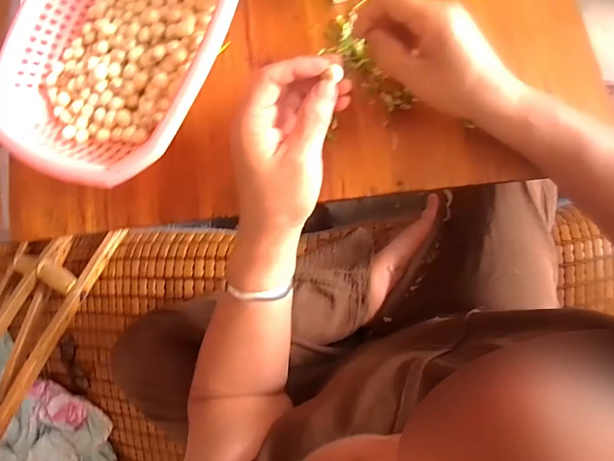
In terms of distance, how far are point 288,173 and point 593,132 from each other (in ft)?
0.80

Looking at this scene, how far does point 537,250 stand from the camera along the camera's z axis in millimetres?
472

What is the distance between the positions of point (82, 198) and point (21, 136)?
9.6 centimetres

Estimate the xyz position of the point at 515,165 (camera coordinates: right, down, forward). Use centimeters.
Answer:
(18.0, -5.4, 31.8)

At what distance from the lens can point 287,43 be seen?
1.144ft

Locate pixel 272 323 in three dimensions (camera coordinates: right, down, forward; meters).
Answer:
(-0.031, 0.086, 0.371)

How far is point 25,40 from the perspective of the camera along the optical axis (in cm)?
33.8

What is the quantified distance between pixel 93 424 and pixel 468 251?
724 mm

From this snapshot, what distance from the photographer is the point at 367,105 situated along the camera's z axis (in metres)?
0.34

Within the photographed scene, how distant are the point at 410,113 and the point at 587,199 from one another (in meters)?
0.17

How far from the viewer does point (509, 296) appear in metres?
0.46

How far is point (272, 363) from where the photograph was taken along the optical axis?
38.9cm

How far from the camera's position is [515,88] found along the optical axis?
0.26 meters

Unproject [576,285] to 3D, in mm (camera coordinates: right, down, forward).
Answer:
(411, 87, 522)

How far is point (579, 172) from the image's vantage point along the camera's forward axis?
0.867ft

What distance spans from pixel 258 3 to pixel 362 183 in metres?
0.20

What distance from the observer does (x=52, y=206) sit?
0.40 meters
